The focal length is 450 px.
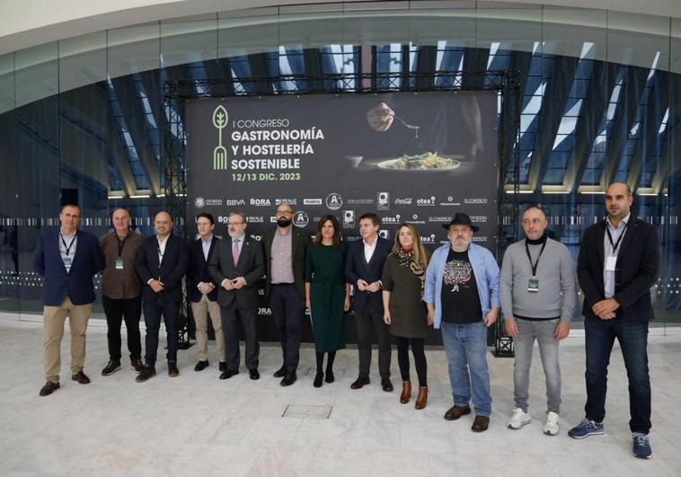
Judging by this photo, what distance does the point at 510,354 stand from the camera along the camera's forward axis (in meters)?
5.05

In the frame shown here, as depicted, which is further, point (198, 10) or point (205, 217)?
point (198, 10)

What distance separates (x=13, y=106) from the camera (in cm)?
715

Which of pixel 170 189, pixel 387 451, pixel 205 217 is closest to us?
pixel 387 451

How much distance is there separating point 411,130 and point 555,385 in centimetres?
307

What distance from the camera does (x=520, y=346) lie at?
3252 mm

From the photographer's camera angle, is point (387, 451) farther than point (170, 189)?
No

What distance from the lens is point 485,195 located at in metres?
5.04

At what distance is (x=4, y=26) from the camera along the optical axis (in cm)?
636

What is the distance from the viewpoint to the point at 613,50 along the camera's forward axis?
620cm

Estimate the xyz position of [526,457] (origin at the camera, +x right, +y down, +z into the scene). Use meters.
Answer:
(1.16, 1.37, 2.82)

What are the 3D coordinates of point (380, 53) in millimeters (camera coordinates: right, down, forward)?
(566, -2618, 6352)

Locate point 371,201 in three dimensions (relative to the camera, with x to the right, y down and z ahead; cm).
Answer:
(36, -42, 518)

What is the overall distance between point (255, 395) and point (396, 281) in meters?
1.59

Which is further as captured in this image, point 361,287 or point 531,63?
point 531,63

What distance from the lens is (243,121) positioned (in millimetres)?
5312

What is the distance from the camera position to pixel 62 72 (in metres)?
6.98

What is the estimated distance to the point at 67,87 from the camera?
6949 mm

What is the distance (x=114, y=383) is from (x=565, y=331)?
154 inches

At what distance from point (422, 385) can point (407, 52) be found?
4.69 metres

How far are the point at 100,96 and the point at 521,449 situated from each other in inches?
282

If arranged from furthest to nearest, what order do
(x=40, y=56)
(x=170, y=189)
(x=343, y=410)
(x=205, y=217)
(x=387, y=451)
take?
1. (x=40, y=56)
2. (x=170, y=189)
3. (x=205, y=217)
4. (x=343, y=410)
5. (x=387, y=451)

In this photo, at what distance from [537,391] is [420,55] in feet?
15.2
